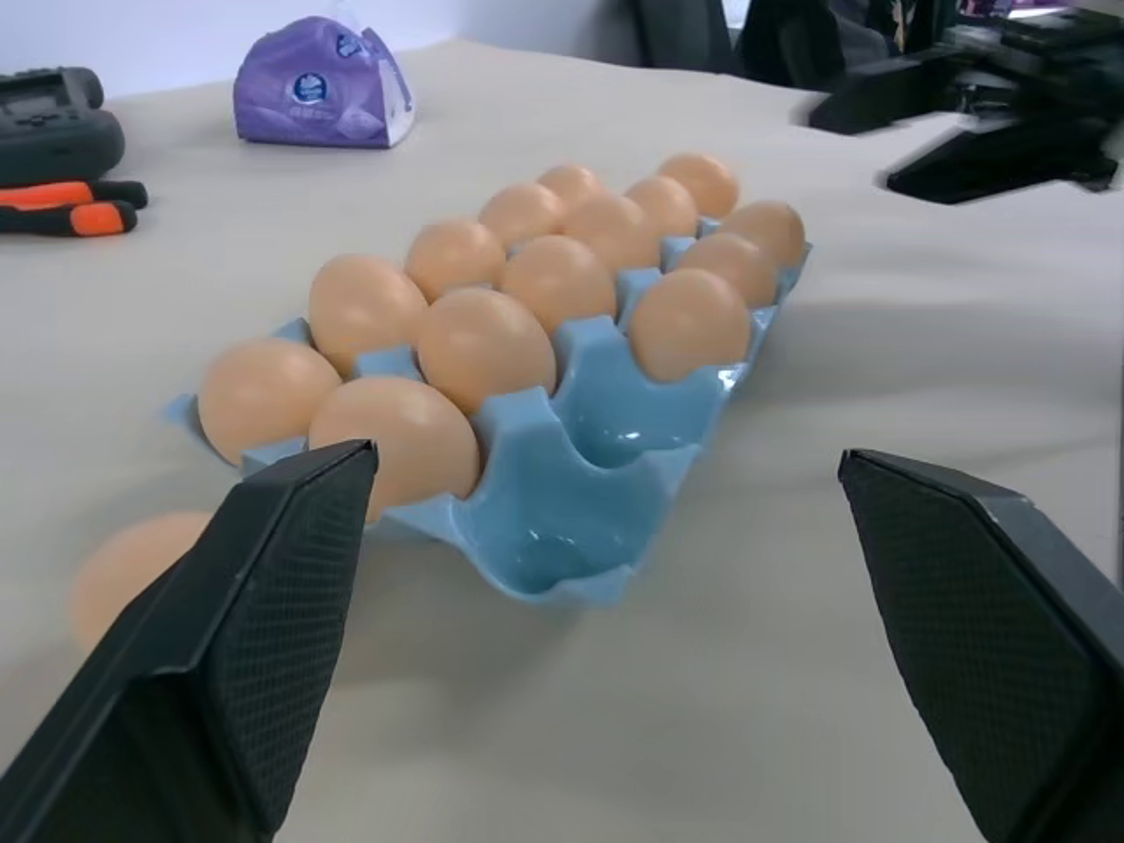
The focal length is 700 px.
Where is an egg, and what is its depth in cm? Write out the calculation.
Location: (485, 346)
Edges: (421, 363), (543, 332)
Size in pixels = sqrt((543 - 421)^2 + (363 - 332)^2) = 126 px
Actual size: about 3.8 cm
Depth = focal length * actual size / size in pixels = 700 * 3.8 / 126 = 21.1 cm
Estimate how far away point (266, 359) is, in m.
0.194
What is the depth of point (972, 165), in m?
0.258
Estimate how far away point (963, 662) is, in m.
0.072
